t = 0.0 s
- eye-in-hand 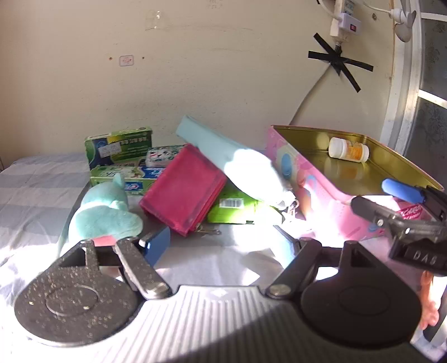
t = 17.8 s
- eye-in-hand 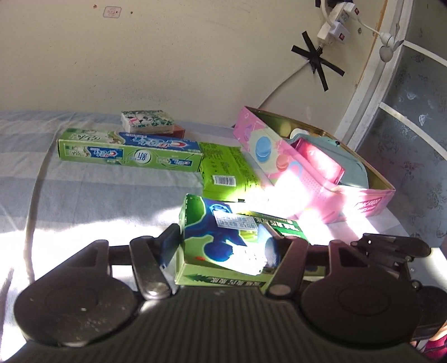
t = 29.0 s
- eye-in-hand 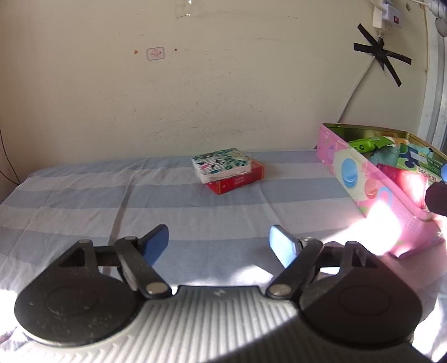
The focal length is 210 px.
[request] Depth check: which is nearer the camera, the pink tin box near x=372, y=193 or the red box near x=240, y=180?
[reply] the pink tin box
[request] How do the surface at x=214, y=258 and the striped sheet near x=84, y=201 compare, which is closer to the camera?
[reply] the surface at x=214, y=258
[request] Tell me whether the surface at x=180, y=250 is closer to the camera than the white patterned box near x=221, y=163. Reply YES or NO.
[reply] YES
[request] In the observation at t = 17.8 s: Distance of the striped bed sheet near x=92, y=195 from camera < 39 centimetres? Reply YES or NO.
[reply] YES
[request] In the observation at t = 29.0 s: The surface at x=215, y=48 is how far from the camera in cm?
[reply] approximately 34 centimetres
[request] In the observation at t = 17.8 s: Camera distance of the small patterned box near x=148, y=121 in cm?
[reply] approximately 29 centimetres
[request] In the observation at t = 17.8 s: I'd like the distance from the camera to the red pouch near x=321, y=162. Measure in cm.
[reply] approximately 32 centimetres
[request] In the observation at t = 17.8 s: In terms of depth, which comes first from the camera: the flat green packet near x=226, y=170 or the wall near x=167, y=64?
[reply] the flat green packet
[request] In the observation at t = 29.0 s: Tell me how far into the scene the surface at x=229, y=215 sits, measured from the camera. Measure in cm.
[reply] approximately 27 centimetres
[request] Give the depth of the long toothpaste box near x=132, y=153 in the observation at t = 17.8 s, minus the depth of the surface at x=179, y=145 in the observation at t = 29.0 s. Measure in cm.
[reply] -19 centimetres
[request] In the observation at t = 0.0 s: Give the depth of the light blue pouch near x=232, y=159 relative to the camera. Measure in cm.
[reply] approximately 21 centimetres
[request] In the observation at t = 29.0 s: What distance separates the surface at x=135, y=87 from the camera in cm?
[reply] approximately 37 centimetres
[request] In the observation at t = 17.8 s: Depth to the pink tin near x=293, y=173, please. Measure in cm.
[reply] approximately 30 centimetres
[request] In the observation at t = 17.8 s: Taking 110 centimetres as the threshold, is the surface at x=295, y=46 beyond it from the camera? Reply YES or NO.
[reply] NO
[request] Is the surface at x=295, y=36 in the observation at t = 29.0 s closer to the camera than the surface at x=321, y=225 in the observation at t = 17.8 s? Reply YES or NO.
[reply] NO
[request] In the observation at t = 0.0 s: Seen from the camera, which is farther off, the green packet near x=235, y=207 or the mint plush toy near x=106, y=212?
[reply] the green packet
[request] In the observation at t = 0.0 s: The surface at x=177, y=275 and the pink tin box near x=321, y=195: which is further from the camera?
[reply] the pink tin box near x=321, y=195
